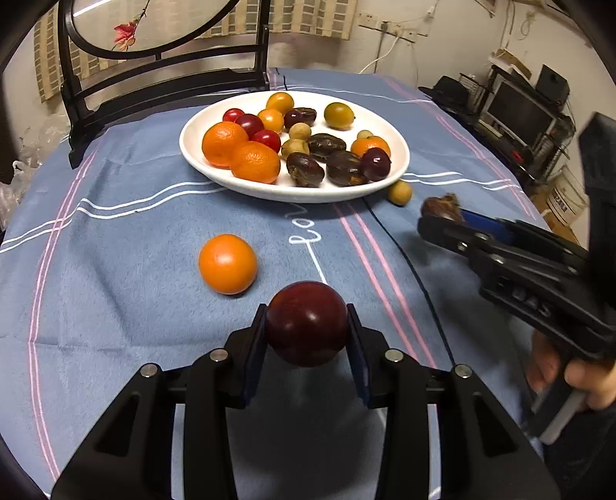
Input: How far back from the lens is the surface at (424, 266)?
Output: 18.2 centimetres.
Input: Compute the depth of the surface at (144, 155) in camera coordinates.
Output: 23.2 centimetres.
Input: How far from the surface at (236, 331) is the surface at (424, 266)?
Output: 15.8 centimetres.
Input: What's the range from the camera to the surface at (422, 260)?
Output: 18.6 centimetres.
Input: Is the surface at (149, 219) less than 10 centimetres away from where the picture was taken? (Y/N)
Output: N.
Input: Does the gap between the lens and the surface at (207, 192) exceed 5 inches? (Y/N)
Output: Y.
